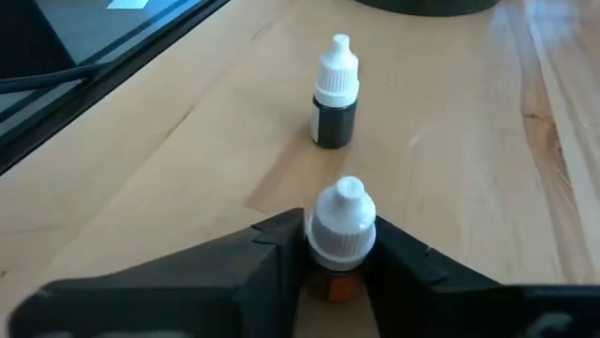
**Question:** Could you tell me the width of the small bottle at (336,87)?
**Answer:** About 1.7 centimeters.

**Question:** Estimate how far from the lens the small bottle at (336,87) is.
**Answer:** About 12.0 centimeters.

**Question:** Could you tell me how long the small bottle at (336,87) is in the real world?
**Answer:** About 4.6 centimeters.

